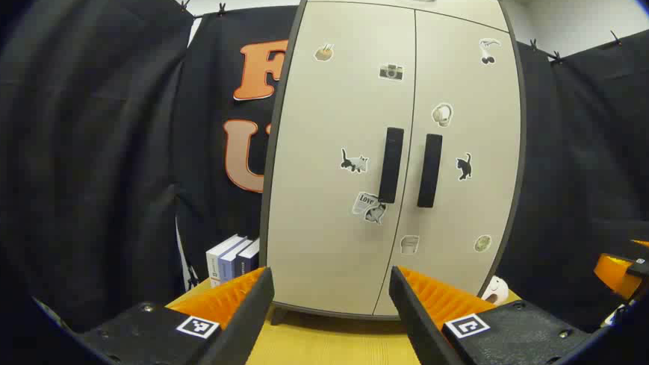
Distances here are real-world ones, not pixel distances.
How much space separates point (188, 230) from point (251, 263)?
0.664 metres

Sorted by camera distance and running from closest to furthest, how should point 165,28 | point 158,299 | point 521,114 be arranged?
point 521,114 → point 165,28 → point 158,299

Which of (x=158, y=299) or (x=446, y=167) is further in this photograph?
(x=158, y=299)

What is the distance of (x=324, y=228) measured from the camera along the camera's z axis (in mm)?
469

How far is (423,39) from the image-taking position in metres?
0.382

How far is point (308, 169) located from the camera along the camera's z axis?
45.4 centimetres

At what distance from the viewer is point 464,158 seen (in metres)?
0.400

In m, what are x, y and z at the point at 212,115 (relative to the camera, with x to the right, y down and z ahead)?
(-0.487, -0.315, 0.911)

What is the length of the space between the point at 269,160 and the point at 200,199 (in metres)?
0.677

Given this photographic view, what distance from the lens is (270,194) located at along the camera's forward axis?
47.3cm

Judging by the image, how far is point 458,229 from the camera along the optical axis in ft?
1.379

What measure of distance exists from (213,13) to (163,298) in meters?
1.650

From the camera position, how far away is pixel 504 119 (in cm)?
37.4

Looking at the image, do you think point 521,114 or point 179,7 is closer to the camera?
point 521,114

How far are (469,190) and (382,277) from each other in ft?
0.889

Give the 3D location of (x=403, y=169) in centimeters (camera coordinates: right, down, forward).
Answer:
(14.6, -2.4, 42.5)

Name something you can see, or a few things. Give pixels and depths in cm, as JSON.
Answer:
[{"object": "beige double-door shoe cabinet", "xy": [335, 107], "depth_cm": 43.0}, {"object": "dark vertical handle", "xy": [390, 165], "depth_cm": 39.8}, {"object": "matching handle", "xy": [430, 169], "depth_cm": 38.4}]

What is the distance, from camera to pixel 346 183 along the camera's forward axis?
44.8cm
